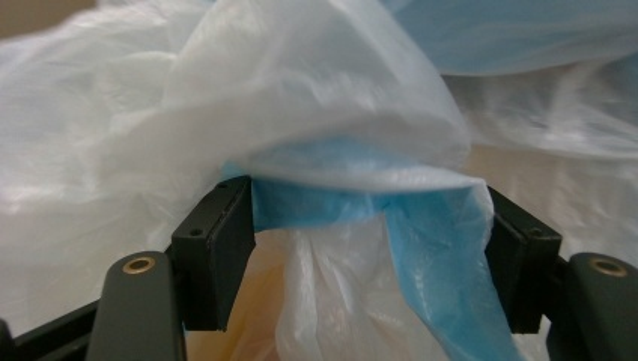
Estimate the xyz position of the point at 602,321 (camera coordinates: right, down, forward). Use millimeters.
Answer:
(47, 23, 54)

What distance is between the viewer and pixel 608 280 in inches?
2.39

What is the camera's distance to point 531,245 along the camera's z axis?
66 mm

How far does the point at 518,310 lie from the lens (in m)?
0.072

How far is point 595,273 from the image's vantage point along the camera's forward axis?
0.062 m

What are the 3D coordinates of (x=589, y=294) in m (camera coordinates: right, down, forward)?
(0.049, 0.021, 0.059)

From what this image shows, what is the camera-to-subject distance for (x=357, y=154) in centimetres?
9.3

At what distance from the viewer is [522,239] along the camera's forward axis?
67 mm

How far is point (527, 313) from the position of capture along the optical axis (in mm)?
73

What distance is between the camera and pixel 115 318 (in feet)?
0.177

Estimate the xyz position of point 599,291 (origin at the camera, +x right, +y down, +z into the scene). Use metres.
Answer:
(0.051, 0.020, 0.059)

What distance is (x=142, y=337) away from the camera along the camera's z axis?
0.052 meters
